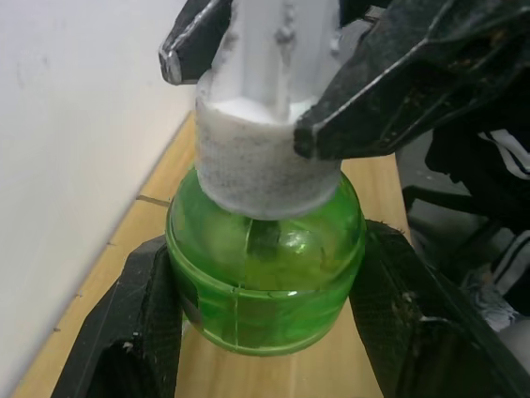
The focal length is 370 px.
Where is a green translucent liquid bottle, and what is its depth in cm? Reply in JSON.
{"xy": [264, 285], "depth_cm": 6.8}
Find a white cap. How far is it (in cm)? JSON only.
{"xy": [295, 59], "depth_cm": 5.5}
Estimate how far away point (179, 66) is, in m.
0.066
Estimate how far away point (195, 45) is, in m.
0.066
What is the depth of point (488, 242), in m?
0.895
